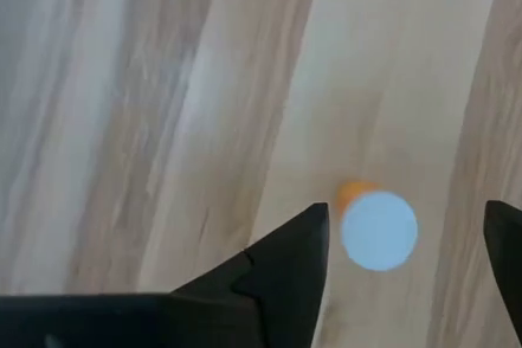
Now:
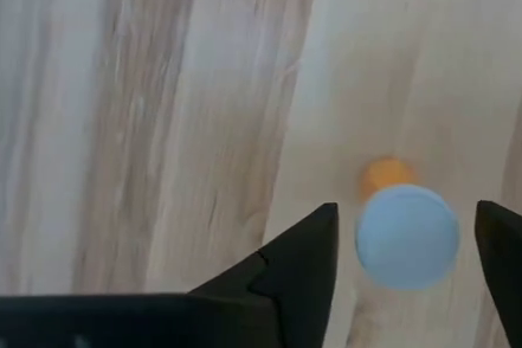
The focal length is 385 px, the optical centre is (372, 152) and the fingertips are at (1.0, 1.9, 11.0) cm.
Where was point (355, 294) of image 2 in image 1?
[328, 294]
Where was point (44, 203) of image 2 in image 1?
[45, 212]
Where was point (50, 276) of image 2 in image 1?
[43, 278]
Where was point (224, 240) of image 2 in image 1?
[213, 249]
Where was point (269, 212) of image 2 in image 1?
[254, 224]
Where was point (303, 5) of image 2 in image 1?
[290, 58]
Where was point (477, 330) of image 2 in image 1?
[429, 327]
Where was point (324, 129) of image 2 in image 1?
[304, 155]
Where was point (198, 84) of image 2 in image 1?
[198, 115]
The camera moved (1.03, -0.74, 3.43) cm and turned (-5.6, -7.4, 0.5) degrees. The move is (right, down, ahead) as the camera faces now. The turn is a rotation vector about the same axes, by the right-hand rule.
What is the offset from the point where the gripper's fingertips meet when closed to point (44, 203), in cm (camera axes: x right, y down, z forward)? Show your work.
Match in image 1: (45, 212)
Lens distortion: small
Corrected for the turn = (45, 212) rotated by (5.6, 7.4, -0.5) degrees = (125, 173)
Shift in x = 125 - 44 = 81 px
Pixels from centre = 125 - 372 = -247 px
Depth = (focal length × move right - pixels from centre × move ahead) / shift = (385 × 1.03 - (-247) × 3.43) / 81 = (396.55 - (-847.21)) / 81 = 1243.76 / 81 = 15.4 cm
Right of the camera ≈ -13.3 cm
Down from the camera ≈ 2.0 cm
Offset = (right, down, depth) - fingertips = (-13.3, 2.0, 15.4) - (1.0, 1.9, 11.0) = (-14.3, 0.1, 4.4) cm
Would the fingertips close on that exact spot? no
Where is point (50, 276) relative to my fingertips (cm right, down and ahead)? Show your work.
Match in image 1: (43, 278)
Lens distortion: small
Corrected for the turn = (43, 278) rotated by (5.6, 7.4, -0.5) degrees = (128, 230)
Shift in x = 128 - 50 = 78 px
Pixels from centre = 128 - 372 = -244 px
Depth = (focal length × move right - pixels from centre × move ahead) / shift = (385 × 1.03 - (-244) × 3.43) / 78 = (396.55 - (-836.92)) / 78 = 1233.47 / 78 = 15.8 cm
Right of the camera ≈ -13.4 cm
Down from the camera ≈ 5.2 cm
Offset = (right, down, depth) - fingertips = (-13.4, 5.2, 15.8) - (1.0, 1.9, 11.0) = (-14.4, 3.3, 4.8) cm
Would the fingertips close on that exact spot? no
